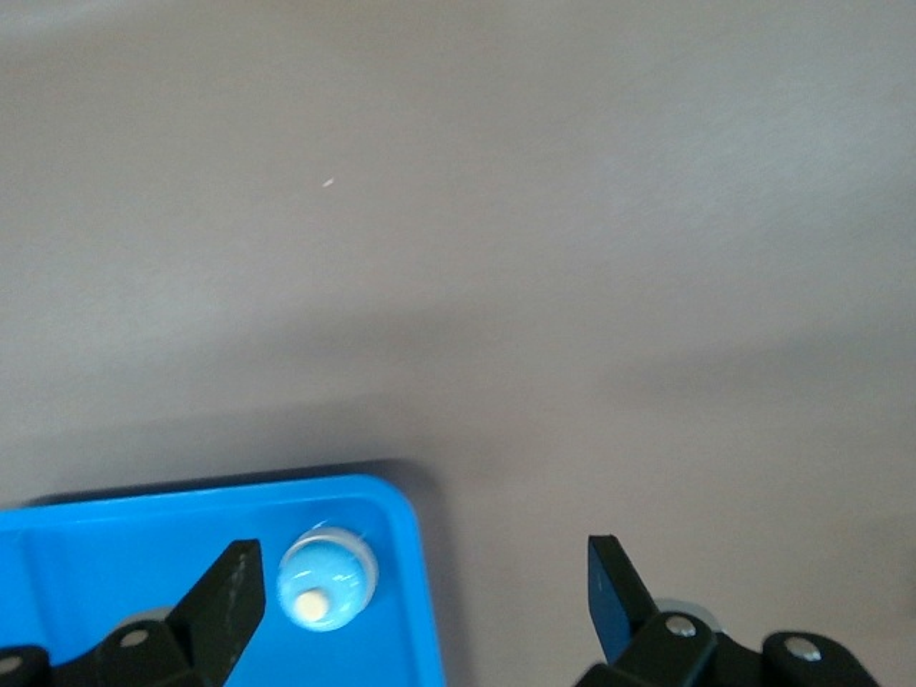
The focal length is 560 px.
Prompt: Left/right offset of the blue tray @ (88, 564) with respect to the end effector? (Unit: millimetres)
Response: 260 mm left

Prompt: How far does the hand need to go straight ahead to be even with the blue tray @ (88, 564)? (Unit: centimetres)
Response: 22.6 cm

